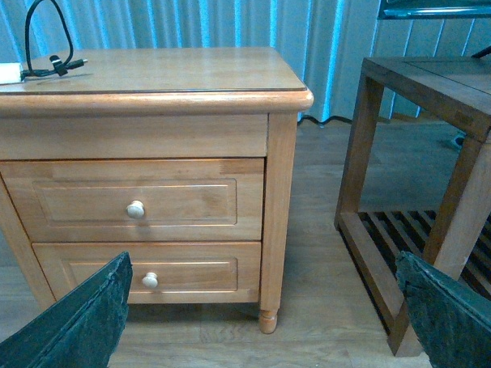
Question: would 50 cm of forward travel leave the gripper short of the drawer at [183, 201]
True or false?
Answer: false

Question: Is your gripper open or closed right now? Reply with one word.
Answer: Open

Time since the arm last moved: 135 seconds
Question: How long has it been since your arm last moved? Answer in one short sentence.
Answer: It has been 135 seconds since my arm last moved.

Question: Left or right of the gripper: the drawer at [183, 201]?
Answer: left

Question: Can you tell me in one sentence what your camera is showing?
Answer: A light wooden cabinet with round pale knobs stands on a wood-look floor beside a darker slatted wooden rack, with a dark cable lying on top of the cabinet and my gripper's fingers at the lower edges.

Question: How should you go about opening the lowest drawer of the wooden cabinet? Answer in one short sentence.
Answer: I should grip its round knob and pull it straight out slowly.

